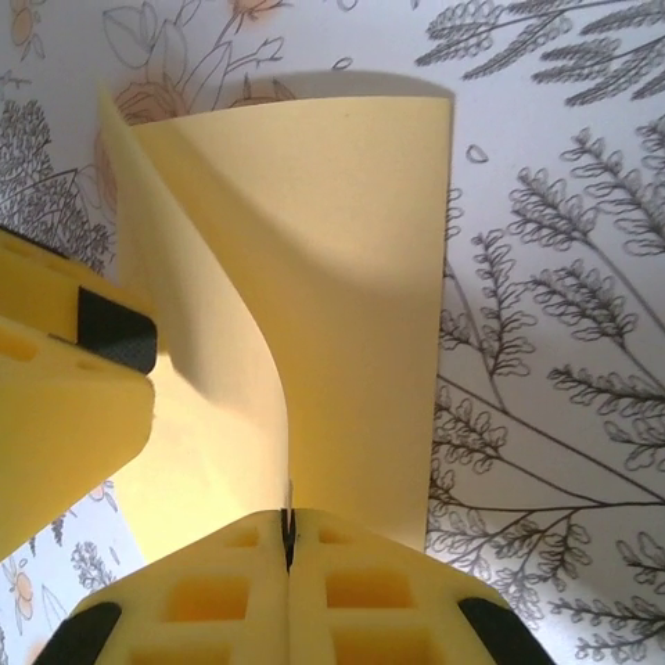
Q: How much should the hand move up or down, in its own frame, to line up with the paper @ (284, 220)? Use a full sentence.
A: The TCP, moving up or down in the gripper's frame to center on the paper @ (284, 220), needs to go 0.043 m up.
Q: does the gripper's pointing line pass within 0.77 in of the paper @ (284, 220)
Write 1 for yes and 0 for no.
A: 0
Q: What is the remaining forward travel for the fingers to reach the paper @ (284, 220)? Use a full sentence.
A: The along-axis distance from the fingertips to the paper @ (284, 220) works out to 0.049 m.
